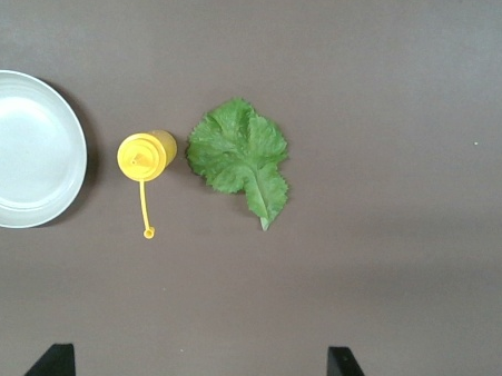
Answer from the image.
The real width of the leaf near (236,150) is roughly 13.9 cm.
In this photo, of the leaf near (236,150) and the yellow squeeze bottle, the more distant one is the leaf.
The yellow squeeze bottle near (145,154) and the leaf near (236,150) sit about 16.4 cm from each other.
